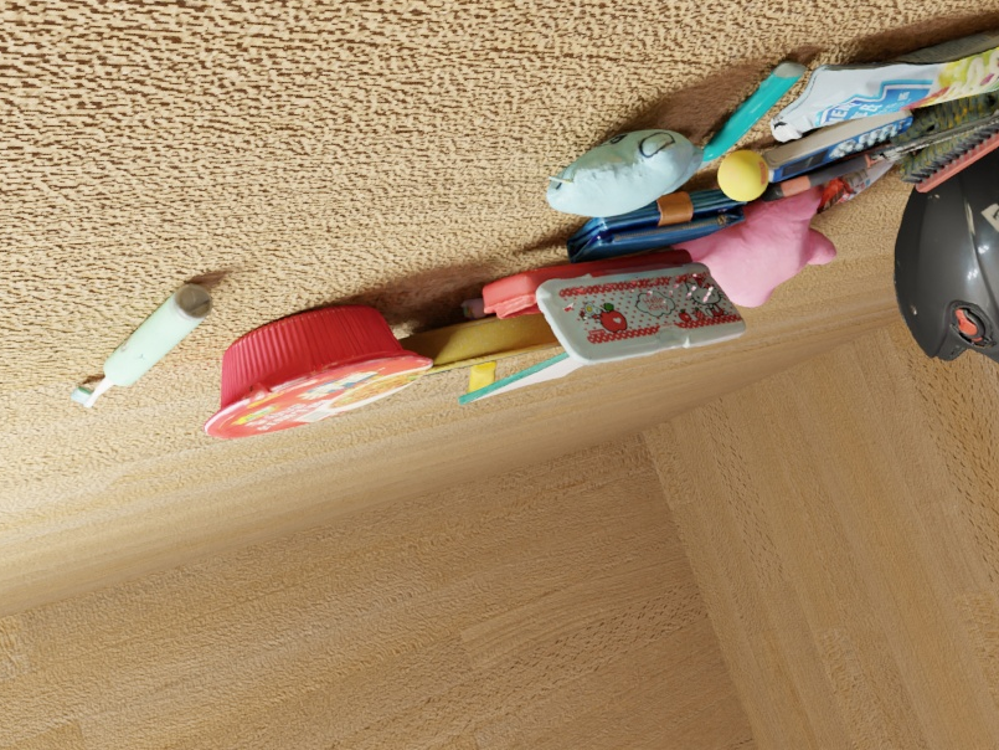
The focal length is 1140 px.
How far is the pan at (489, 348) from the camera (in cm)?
117.6
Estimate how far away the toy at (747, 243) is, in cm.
110.6
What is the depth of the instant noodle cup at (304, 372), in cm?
96.0
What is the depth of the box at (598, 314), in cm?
96.6
